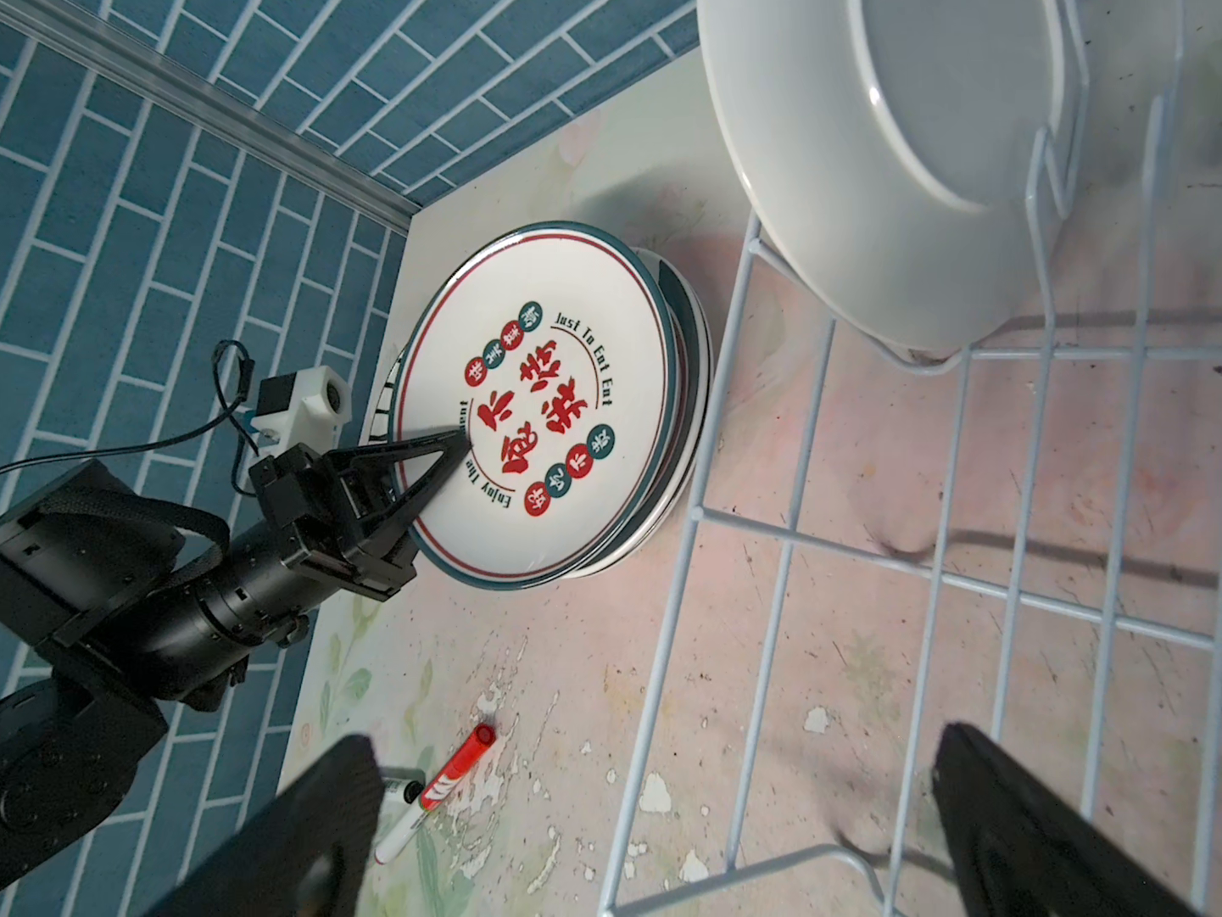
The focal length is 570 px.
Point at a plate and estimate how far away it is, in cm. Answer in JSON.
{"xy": [542, 360], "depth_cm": 36.3}
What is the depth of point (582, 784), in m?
0.331
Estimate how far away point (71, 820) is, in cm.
25.1
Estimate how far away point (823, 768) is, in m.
0.248
